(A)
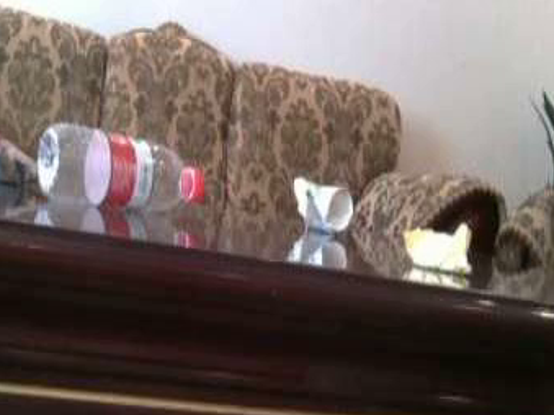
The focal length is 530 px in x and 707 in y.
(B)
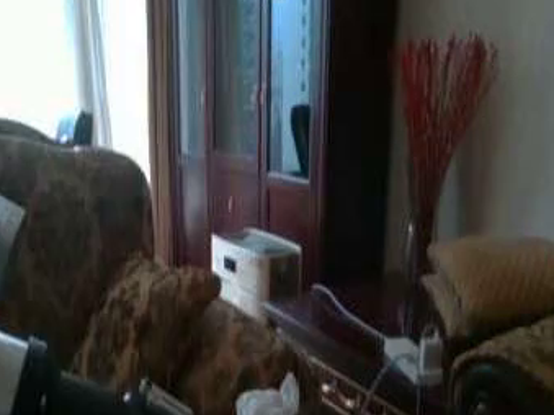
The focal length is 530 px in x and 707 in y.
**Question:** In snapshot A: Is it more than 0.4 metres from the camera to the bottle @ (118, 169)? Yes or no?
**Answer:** Yes.

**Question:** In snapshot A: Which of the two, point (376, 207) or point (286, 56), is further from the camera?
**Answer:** I'd go with point (286, 56).

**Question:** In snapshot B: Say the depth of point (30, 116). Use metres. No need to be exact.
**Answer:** The camera is 3.2 metres from point (30, 116).

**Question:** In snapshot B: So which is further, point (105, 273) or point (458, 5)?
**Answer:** Probably point (458, 5).

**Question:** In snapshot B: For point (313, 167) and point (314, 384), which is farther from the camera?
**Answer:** Point (313, 167), I'd say.

